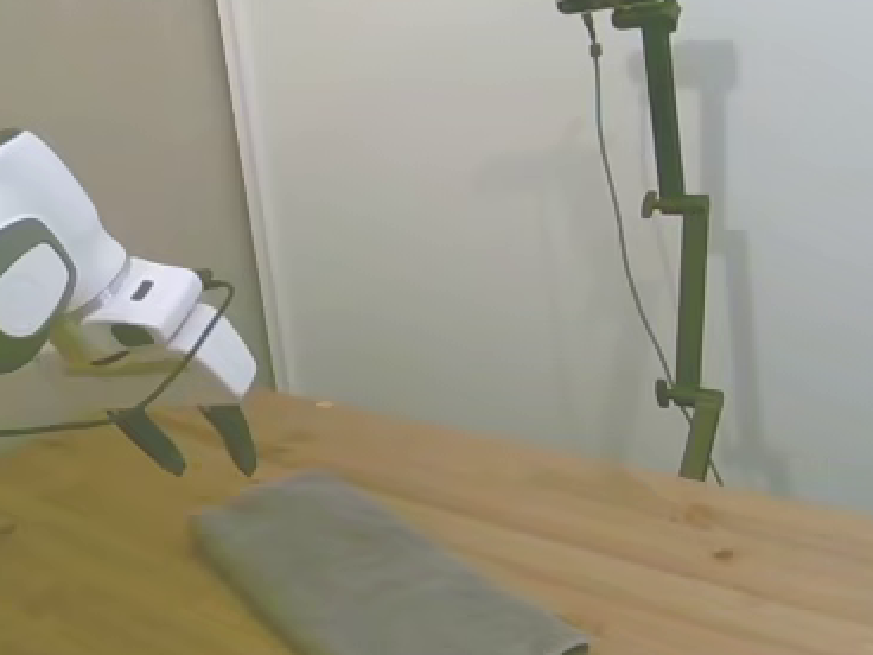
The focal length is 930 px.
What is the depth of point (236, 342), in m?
0.716
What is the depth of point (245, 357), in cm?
72.2
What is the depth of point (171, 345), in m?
0.684
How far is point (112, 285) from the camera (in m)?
0.691
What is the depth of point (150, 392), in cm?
75.2
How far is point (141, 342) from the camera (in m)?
0.685
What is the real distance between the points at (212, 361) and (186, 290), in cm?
5.7
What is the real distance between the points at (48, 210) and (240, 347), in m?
0.179
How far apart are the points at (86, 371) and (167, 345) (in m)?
0.121
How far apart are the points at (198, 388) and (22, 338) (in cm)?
16.5
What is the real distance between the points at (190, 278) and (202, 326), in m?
0.037
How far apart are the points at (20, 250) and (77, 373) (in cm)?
19.8
